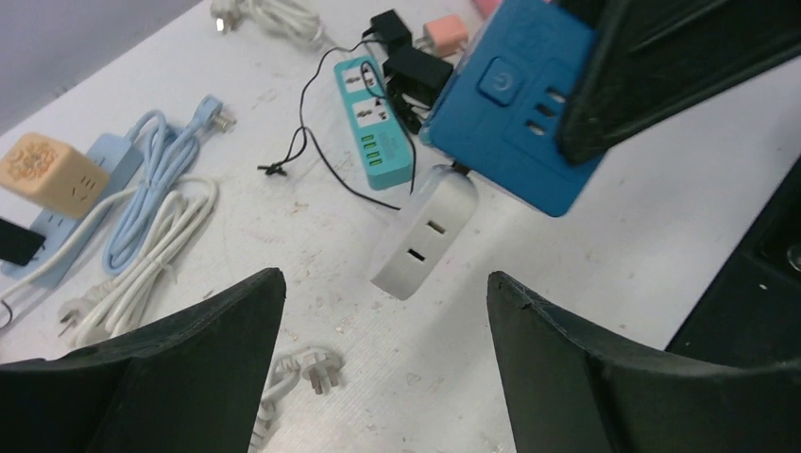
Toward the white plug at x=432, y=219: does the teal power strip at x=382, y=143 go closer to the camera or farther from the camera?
Closer
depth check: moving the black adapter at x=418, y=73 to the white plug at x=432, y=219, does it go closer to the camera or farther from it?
Closer
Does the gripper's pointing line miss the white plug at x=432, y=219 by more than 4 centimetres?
No
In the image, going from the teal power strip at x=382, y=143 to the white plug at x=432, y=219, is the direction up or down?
Down
